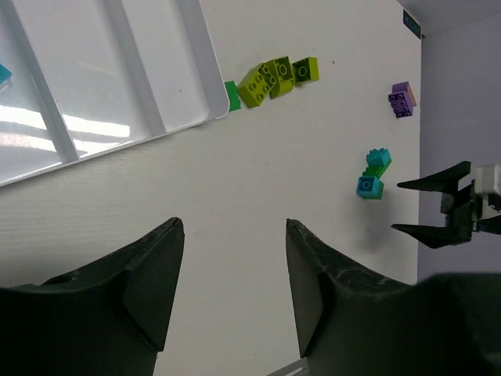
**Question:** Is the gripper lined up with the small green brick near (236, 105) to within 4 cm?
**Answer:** No.

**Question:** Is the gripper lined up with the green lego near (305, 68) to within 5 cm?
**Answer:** No.

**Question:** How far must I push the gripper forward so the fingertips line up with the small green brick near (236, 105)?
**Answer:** 21.0 cm.

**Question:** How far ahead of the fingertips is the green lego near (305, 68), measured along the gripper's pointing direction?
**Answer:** 32.8 cm.

